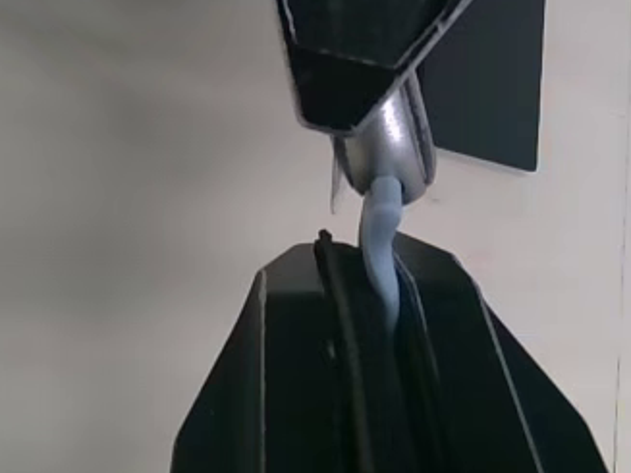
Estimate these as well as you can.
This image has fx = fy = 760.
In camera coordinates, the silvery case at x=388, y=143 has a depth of 3.1 inches.
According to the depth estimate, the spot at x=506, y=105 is 8.8 inches from the camera.
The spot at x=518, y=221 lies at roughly 9.2 inches from the camera.
